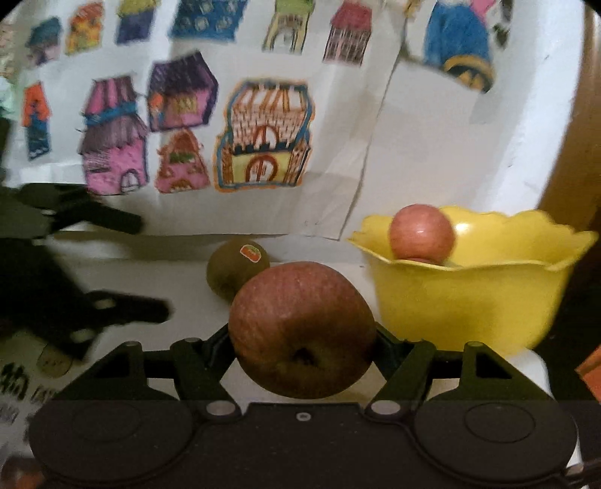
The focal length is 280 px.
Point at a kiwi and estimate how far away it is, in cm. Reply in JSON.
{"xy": [237, 269], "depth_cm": 23.0}
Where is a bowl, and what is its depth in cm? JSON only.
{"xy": [470, 301], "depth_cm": 14.1}
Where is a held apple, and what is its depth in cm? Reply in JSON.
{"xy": [302, 331], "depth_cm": 9.8}
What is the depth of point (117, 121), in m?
0.181
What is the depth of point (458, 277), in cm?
13.5
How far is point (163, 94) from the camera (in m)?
0.179
